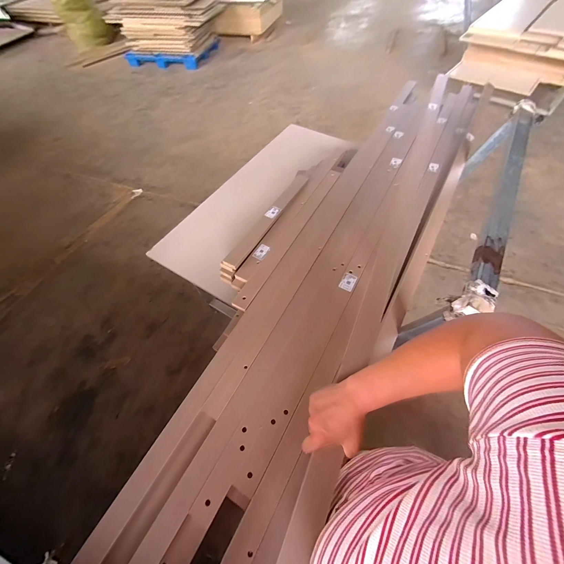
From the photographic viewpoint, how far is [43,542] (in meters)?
1.117

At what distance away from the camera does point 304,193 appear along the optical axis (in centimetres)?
106.2

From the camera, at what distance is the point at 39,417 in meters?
1.443

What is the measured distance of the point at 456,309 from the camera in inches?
20.08

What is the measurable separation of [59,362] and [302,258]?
1.763 m

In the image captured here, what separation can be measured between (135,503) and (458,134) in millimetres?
2079

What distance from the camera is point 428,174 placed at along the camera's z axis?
114.0 centimetres

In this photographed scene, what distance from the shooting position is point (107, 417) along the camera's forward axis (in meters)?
1.469

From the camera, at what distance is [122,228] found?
206.6 centimetres

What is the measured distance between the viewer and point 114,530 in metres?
0.530

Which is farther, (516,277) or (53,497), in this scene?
(516,277)

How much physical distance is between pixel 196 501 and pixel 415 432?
114.6 centimetres

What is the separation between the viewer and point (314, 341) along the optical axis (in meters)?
0.704

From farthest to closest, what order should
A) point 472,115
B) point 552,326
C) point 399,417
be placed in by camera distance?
point 552,326 > point 472,115 > point 399,417

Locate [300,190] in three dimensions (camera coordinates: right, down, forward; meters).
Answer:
(0.078, -0.384, 1.058)

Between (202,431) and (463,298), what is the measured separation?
644 mm

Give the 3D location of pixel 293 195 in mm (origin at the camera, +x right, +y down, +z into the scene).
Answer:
(48, -348, 1021)

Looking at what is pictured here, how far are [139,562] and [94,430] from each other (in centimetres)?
124.1

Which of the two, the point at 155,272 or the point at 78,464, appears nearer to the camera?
the point at 78,464

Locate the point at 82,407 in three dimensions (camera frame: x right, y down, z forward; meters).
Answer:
(-1.165, 0.734, 1.480)

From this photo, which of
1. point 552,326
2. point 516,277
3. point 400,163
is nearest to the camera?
point 400,163

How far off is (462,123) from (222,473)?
2.023 m

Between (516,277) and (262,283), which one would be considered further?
(516,277)
